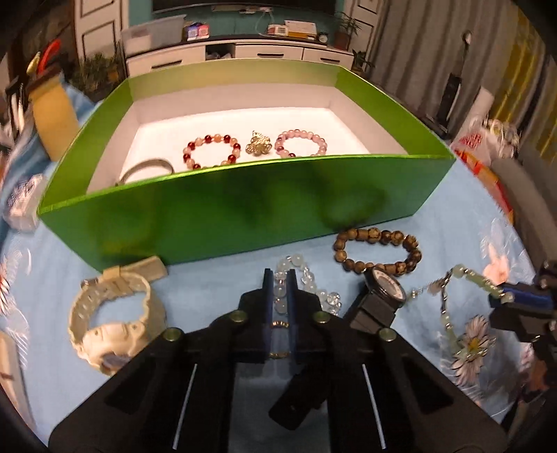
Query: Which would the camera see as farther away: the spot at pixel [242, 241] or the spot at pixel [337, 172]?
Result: spot at pixel [242, 241]
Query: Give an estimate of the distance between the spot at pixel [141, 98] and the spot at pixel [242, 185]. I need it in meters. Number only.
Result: 0.225
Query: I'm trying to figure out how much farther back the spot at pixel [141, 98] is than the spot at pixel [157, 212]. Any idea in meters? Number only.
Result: 0.103
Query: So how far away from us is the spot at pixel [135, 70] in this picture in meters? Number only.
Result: 1.006
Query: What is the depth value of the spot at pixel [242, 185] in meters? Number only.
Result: 0.089
